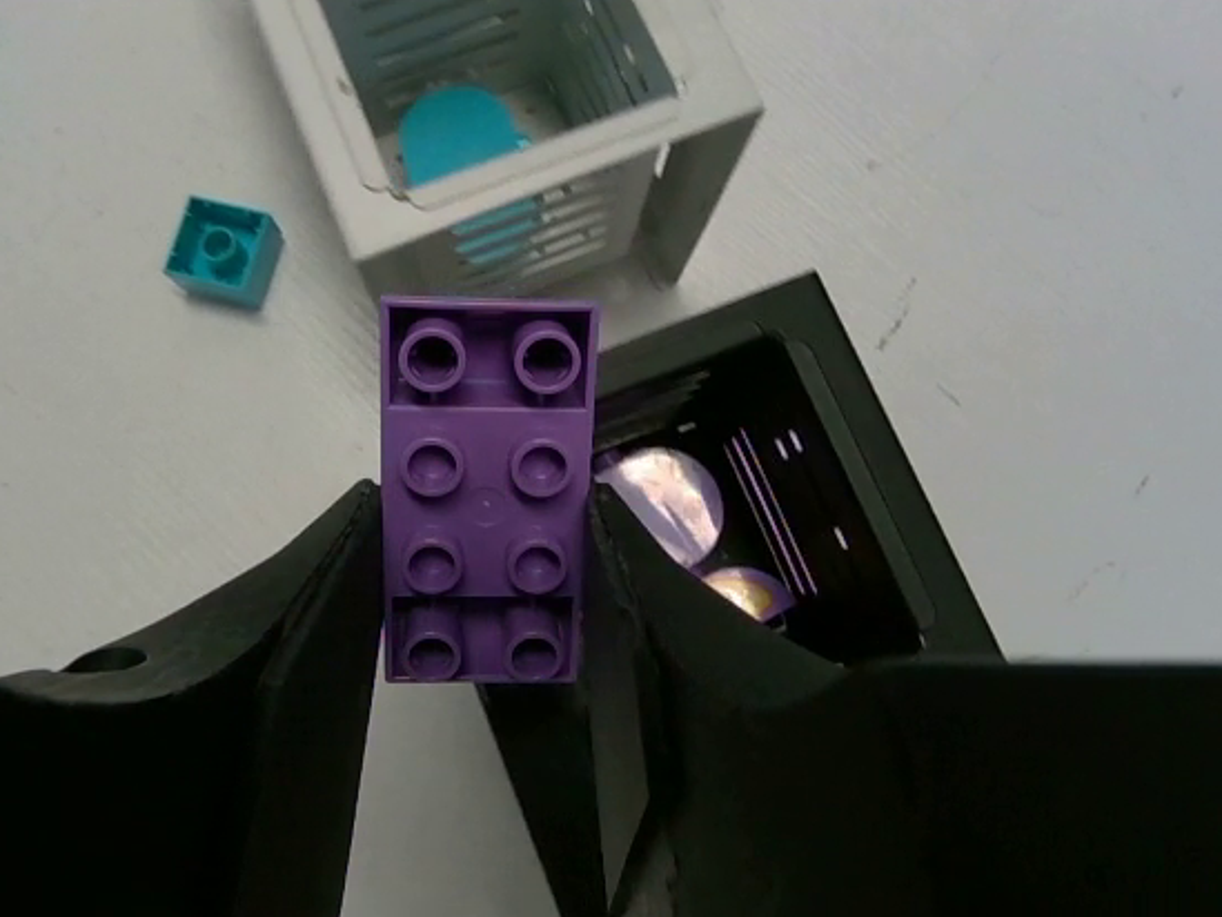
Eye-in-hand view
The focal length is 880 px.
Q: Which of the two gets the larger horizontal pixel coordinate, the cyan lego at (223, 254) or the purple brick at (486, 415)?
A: the purple brick
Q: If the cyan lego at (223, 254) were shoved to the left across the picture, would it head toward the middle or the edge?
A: the edge
